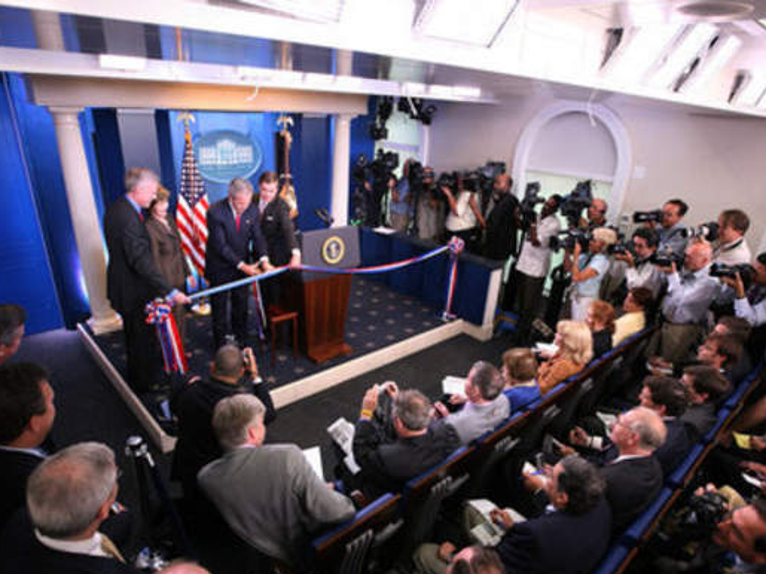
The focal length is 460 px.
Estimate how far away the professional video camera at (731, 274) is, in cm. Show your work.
Edges: (712, 264), (753, 280)
Physical size ≈ 37.0 cm
Size in the image = √((753 − 712)² + (280 − 264)²) = 44 px
Distance from the camera = focal length × physical size / size in the image = 460 × 37.0 / 44 = 386.8 cm
